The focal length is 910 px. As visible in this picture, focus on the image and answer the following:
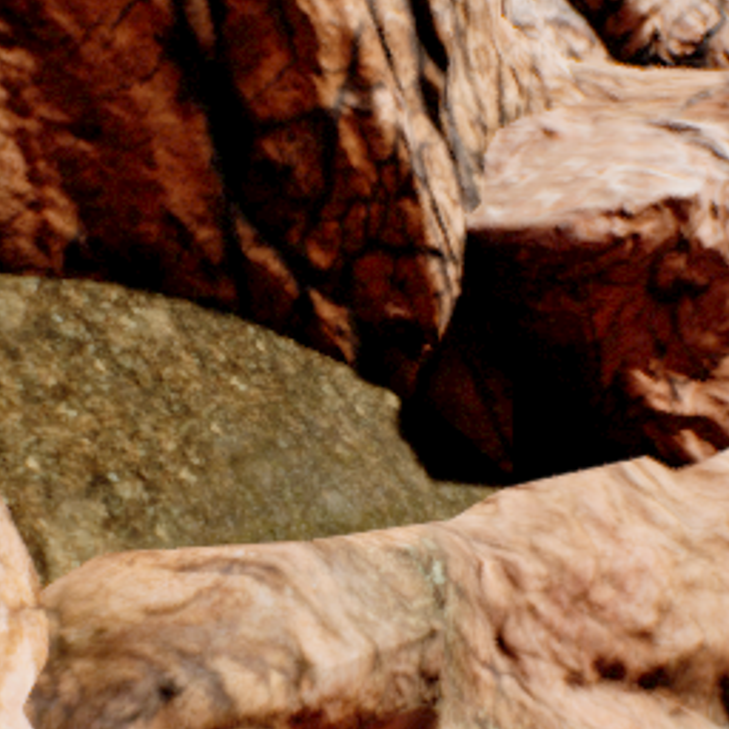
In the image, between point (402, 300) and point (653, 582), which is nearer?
point (653, 582)

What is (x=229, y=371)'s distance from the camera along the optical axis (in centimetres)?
1584

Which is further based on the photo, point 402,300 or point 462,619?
point 402,300

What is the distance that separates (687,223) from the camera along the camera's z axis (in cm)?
1831

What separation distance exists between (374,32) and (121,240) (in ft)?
20.6

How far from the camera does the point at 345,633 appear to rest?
11.6m

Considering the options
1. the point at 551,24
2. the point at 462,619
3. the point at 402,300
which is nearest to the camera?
the point at 462,619

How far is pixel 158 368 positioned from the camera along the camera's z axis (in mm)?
15232

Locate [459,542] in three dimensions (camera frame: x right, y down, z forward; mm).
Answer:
(1594, 3087, 15501)

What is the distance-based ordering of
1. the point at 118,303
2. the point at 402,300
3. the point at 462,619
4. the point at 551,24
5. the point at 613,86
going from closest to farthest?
the point at 462,619
the point at 118,303
the point at 402,300
the point at 613,86
the point at 551,24

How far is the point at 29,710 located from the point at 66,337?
6.95 m

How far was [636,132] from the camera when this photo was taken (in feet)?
72.2

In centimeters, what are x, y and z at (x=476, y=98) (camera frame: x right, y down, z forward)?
(247, -591, 2104)

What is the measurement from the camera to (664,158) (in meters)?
19.7

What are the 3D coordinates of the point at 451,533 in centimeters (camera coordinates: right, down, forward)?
(147, 298, 1569)

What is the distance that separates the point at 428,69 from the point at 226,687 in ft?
43.6

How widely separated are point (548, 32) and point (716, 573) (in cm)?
1670

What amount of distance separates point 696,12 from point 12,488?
27.2m

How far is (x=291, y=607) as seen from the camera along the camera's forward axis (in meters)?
11.5

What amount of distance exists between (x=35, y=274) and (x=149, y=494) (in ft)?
14.7

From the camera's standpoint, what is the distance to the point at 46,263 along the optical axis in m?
15.4

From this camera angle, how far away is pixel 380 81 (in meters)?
17.4

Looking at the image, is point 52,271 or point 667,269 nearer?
point 52,271
